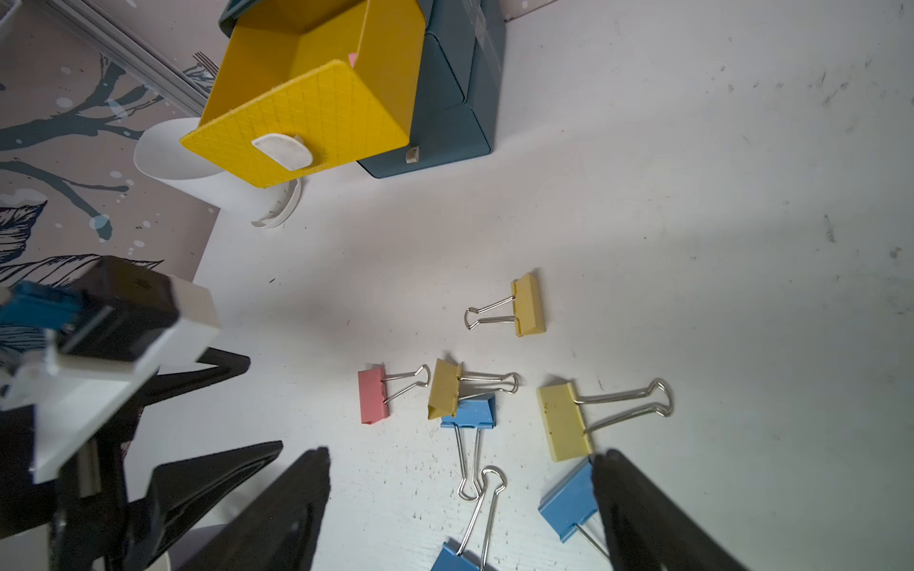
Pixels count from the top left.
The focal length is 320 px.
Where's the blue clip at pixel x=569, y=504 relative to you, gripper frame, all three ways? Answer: right 8.0 cm / down 15.1 cm / forward 7.9 cm
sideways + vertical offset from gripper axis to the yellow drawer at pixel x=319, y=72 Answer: left 8.4 cm / up 10.7 cm
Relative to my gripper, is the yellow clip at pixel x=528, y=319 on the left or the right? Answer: right
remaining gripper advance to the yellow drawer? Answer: 15.7 cm
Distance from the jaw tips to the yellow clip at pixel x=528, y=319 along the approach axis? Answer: 18.8 cm
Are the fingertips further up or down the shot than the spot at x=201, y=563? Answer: up
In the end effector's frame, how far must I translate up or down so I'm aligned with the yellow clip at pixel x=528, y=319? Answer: down 7.2 cm
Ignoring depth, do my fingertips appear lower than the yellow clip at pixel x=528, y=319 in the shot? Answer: yes
